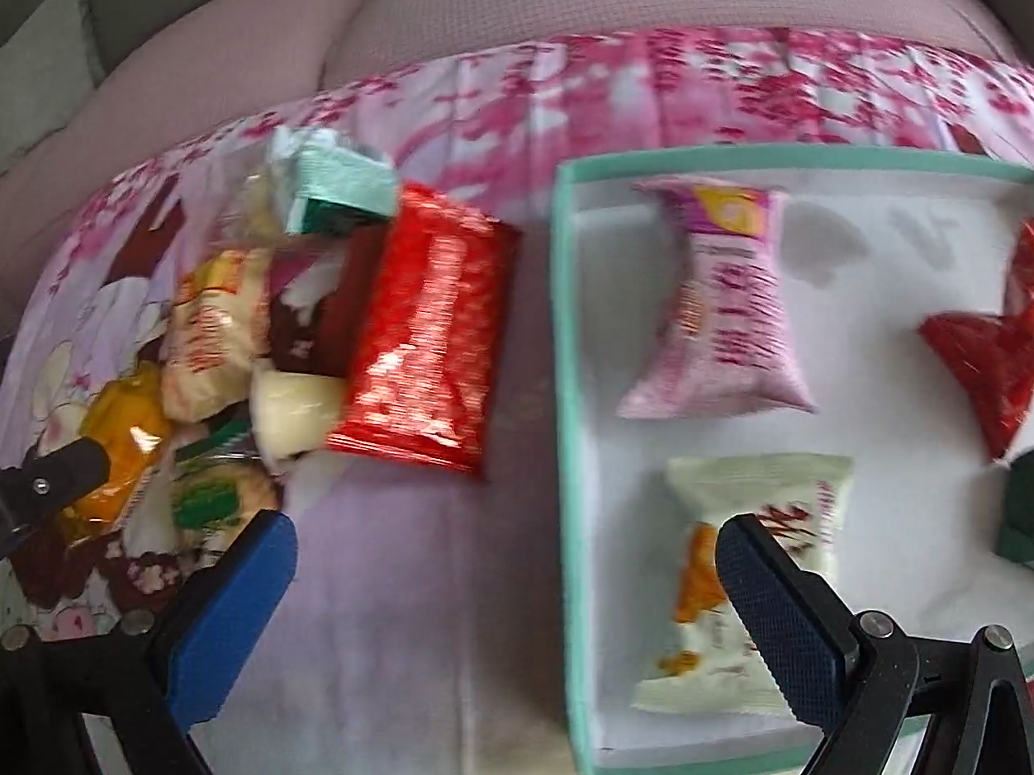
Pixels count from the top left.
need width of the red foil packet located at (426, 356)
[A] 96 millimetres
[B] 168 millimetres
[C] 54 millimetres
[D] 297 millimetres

[C] 54 millimetres

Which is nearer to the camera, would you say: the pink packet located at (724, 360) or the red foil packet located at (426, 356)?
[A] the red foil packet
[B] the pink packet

[B] the pink packet

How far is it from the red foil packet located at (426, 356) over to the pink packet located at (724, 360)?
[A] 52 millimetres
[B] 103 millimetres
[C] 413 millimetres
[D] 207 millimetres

[B] 103 millimetres

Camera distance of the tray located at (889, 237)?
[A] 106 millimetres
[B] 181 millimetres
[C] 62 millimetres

[B] 181 millimetres

